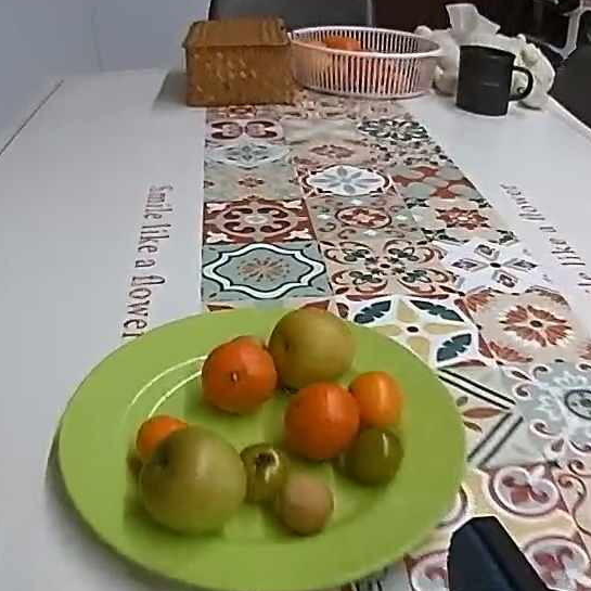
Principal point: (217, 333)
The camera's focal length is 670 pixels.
Input: camera frame is x right, y down, z forward. where is the black mug, in millimeters?
Output: (401, -386, 862)
Input: Estimate where the large green pear is relative to the camera in 3D, returning x, y, z in millimeters with axes x right, y down, z forward.
Output: (-9, 58, 287)
